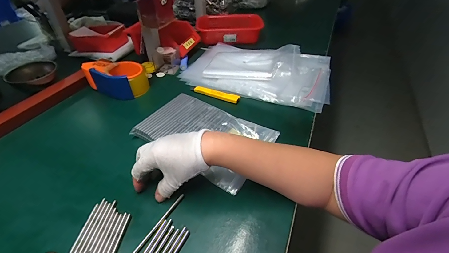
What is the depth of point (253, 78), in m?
0.611
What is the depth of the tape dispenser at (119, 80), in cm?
60.0
